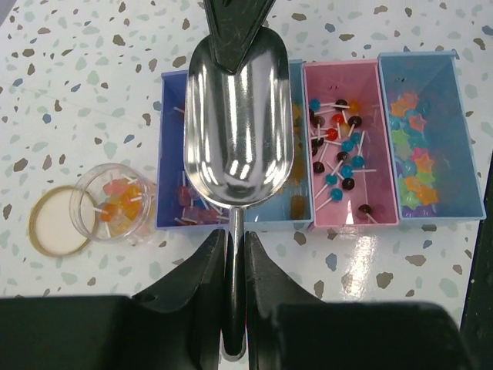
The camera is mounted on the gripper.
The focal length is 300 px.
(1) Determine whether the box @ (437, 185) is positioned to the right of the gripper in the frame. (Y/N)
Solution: Y.
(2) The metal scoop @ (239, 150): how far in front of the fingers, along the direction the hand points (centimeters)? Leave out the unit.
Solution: 3.2
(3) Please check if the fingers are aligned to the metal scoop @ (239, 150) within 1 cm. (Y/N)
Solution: N.
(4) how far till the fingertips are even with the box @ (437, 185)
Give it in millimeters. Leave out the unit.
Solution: 136
